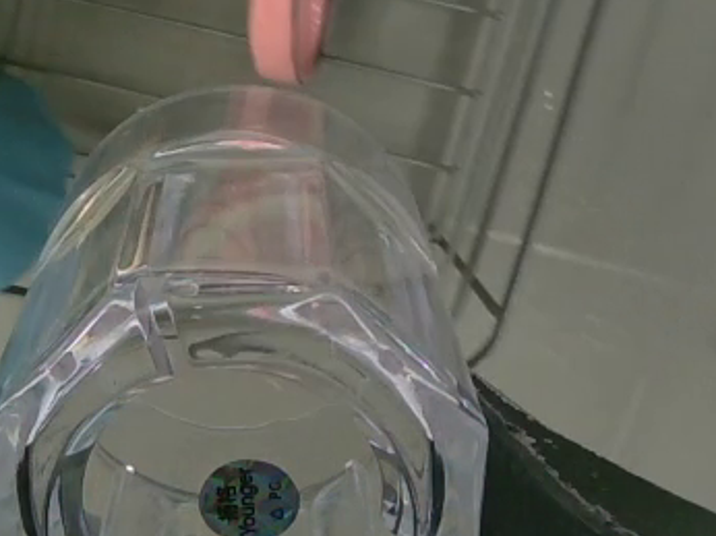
what is distance of the surface at column 628, row 127 to the camera
A) 29.0 inches
B) 19.7 inches
C) 13.4 inches
D) 42.6 inches
-> C
what is distance of the surface at column 499, row 501 to the camera
A) 28.7 inches
B) 14.9 inches
C) 4.0 inches
D) 7.7 inches
-> C
what is distance of the surface at column 563, row 141 to the camera
A) 13.5 inches
B) 25.3 inches
-> A
what is distance of the surface at column 607, row 205 to the camera
A) 8.4 inches
B) 13.6 inches
-> B
what is distance of the surface at column 458, row 179 to the camera
A) 1.6 inches
B) 6.7 inches
C) 3.3 inches
D) 13.6 inches
-> D
what is distance of the surface at column 34, row 390 to the camera
A) 3.7 inches
B) 5.5 inches
C) 8.2 inches
-> A
I want to know how far the surface at column 274, row 255 is from the camera.
A) 4.0 inches
B) 0.5 inches
C) 2.0 inches
D) 1.0 inches
-> A
